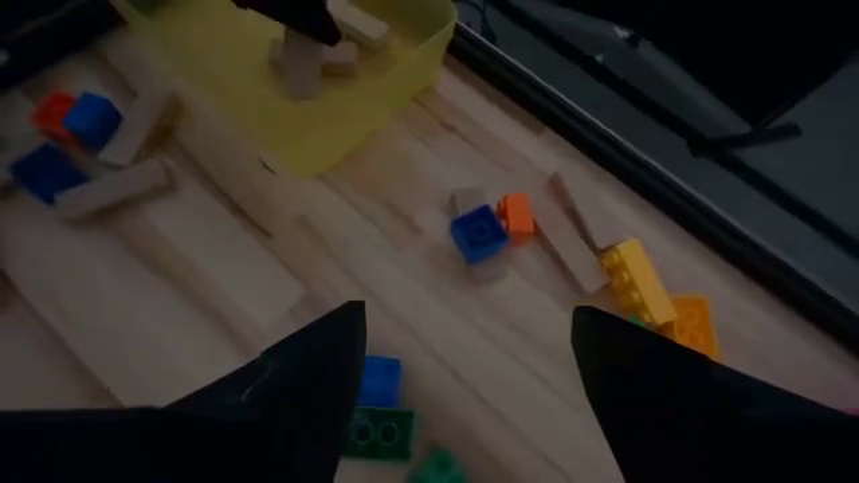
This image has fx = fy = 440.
offset from gripper axis to the green studded brick at [383, 427]:
left: 1.7 inches and down: 5.9 inches
the orange brick at [514, 205] left-right relation to gripper:
right
the small blue brick at [478, 234] z-depth:
12.5 inches
the tan wooden block at [121, 187] from gripper fingertips:
13.1 inches
